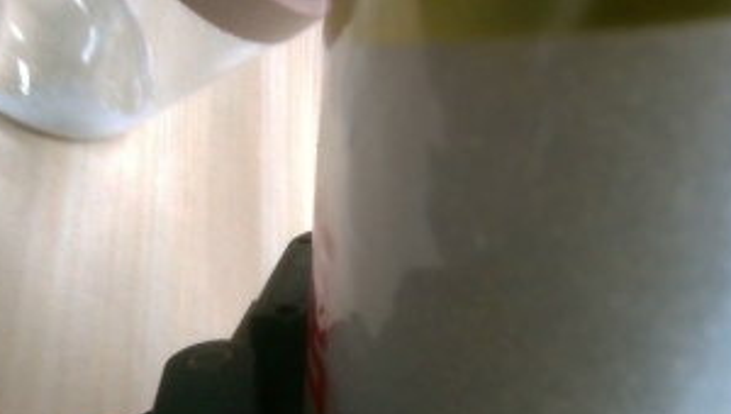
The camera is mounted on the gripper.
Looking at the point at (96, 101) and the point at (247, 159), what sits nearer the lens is the point at (96, 101).
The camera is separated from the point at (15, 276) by 0.148 m.
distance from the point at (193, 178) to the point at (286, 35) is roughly 0.092 m
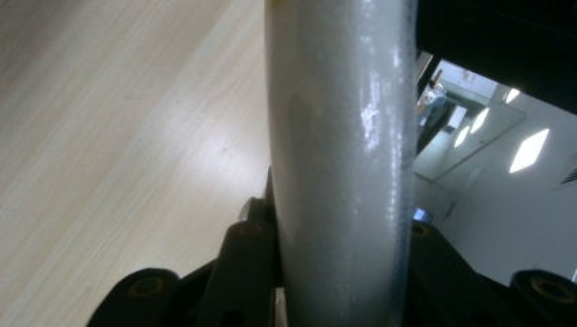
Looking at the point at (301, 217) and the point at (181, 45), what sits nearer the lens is the point at (301, 217).
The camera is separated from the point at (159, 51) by 0.204 m.
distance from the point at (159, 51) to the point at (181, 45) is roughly 0.020 m
